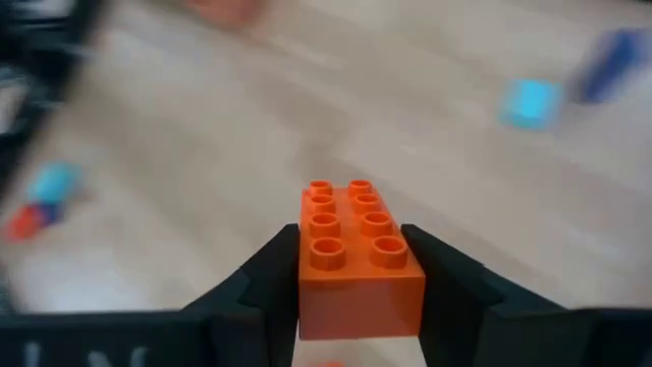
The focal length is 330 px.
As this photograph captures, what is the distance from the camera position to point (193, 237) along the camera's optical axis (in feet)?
1.351

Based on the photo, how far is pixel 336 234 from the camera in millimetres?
93

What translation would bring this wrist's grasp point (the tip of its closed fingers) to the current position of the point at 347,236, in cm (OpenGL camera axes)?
(-0.4, 0.3, 1.5)

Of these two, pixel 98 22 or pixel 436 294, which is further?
pixel 98 22

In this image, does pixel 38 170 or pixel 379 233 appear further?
pixel 38 170

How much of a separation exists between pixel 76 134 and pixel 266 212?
42.6cm

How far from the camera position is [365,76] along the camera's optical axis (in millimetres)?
343

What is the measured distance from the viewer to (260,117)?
40.6 centimetres

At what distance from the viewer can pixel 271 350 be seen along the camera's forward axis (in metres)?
0.062

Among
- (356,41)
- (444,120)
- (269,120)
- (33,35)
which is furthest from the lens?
(33,35)

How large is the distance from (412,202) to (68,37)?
0.646 meters

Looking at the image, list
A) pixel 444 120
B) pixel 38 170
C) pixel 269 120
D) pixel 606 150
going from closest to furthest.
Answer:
pixel 606 150 < pixel 444 120 < pixel 269 120 < pixel 38 170

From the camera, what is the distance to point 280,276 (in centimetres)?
6.9

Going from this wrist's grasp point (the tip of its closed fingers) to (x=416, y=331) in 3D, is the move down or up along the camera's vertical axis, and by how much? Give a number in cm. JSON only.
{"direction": "down", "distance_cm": 2.0}

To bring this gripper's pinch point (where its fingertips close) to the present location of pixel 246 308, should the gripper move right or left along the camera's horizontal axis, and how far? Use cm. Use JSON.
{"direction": "left", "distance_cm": 2.4}

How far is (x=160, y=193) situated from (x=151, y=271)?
106 millimetres

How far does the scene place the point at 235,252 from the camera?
0.373 m

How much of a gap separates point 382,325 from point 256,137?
0.347 metres

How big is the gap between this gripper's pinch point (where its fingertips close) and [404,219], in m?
0.196

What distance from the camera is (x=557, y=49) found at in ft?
0.877

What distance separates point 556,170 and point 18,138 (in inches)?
30.88

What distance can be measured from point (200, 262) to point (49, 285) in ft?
1.067

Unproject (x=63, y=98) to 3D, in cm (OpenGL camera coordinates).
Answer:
(-47.0, 14.9, -58.6)

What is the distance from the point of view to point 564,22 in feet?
0.882

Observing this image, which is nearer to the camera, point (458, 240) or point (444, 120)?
point (458, 240)

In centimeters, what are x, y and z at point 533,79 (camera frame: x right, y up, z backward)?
(17.4, 8.5, -27.2)

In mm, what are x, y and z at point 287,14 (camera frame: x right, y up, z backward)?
(-47, 211, -416)
